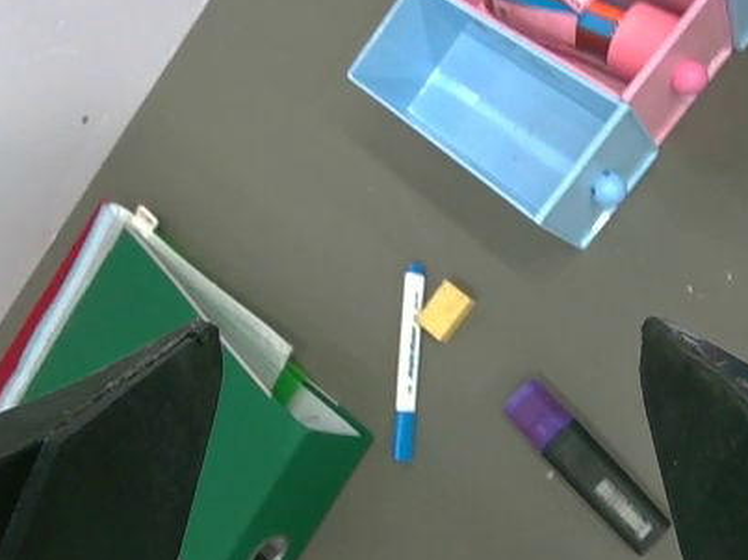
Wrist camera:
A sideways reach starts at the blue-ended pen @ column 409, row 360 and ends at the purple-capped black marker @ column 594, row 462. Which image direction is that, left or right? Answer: Right
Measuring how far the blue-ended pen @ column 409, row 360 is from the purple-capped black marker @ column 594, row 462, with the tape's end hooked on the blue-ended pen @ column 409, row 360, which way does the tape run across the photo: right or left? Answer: Right
